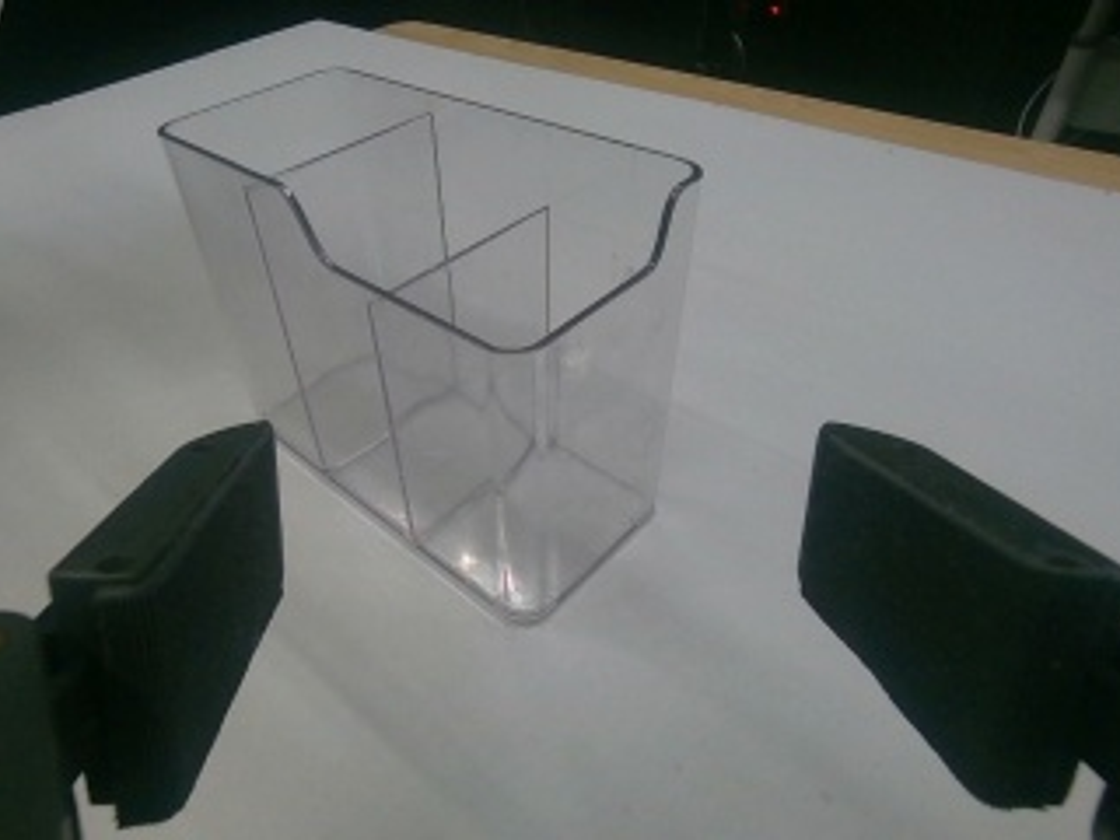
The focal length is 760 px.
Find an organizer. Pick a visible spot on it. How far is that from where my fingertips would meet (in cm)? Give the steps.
Where the fingertips would meet: at (517, 464), depth ≈ 11.2 cm
Organizer: at (414, 397), depth ≈ 16.7 cm
Ahead = object depth - fingertip depth = 16.7 - 11.2 = 5.5 cm
Right of the fingertips ≈ -1.8 cm
Down from the fingertips ≈ -1.1 cm
Distance = √(ahead² + right² + down²) = √(5.5² + (-1.8)² + (-1.1)²) = 5.9 cm
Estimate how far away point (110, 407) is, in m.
0.274
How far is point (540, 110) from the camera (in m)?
0.478
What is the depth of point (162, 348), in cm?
30.1
